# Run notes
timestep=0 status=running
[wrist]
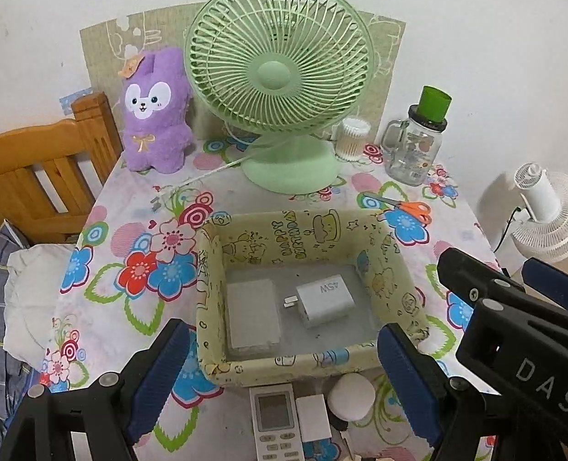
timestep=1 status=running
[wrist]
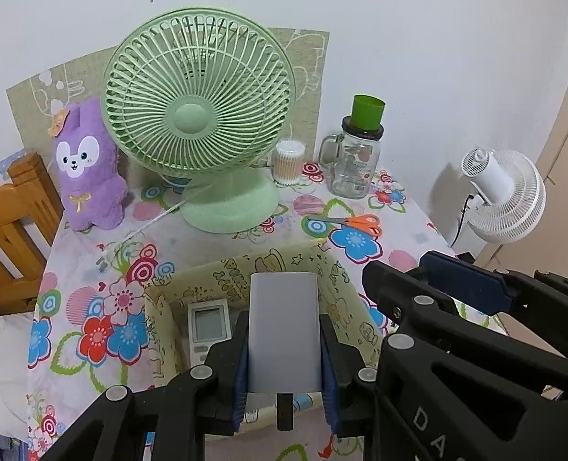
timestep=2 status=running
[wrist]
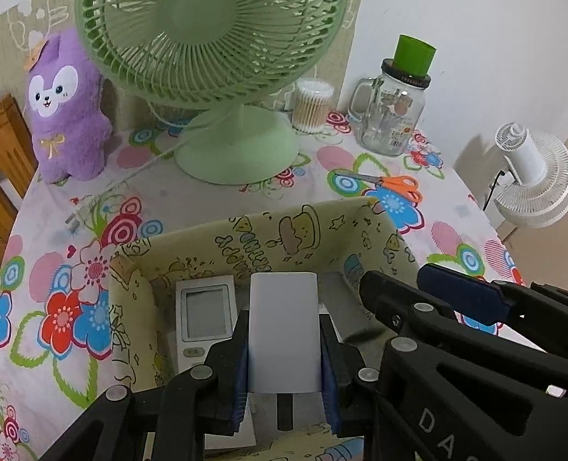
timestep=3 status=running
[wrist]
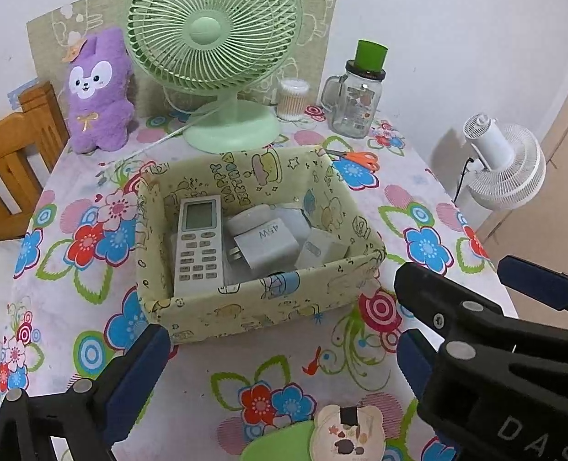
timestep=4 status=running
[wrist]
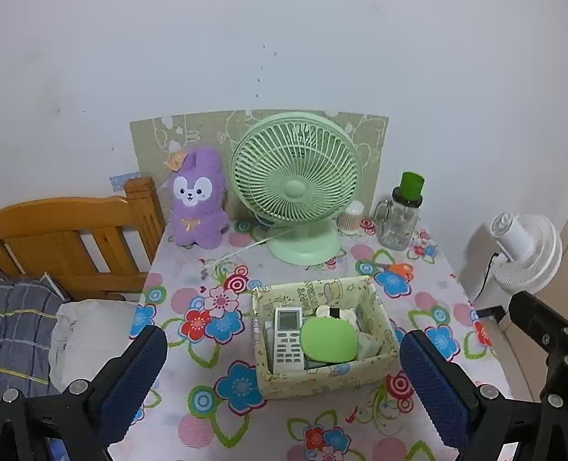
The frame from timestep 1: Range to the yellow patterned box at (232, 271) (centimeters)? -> 27.9 cm
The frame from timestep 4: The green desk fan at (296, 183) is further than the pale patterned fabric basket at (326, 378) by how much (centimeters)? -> 10.8 cm
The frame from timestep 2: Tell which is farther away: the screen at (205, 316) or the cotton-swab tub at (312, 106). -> The cotton-swab tub
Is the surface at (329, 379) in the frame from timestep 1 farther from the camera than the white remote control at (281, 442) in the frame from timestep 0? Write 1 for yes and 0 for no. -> 0
